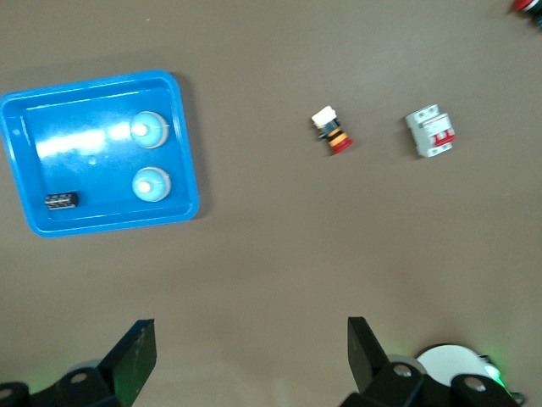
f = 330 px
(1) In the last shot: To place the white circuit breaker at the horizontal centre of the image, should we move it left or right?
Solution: left
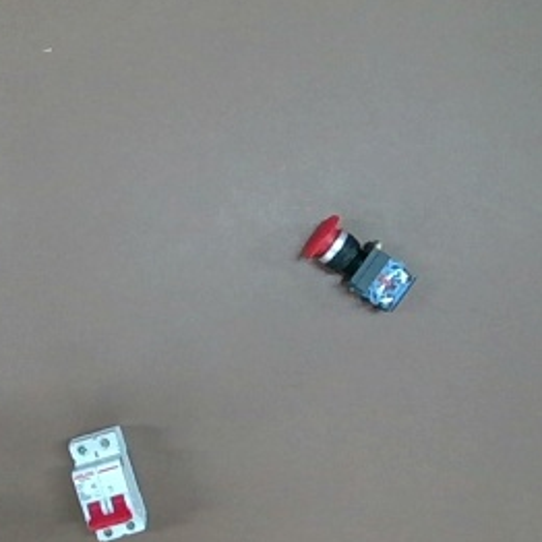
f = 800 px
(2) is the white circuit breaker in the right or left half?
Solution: left
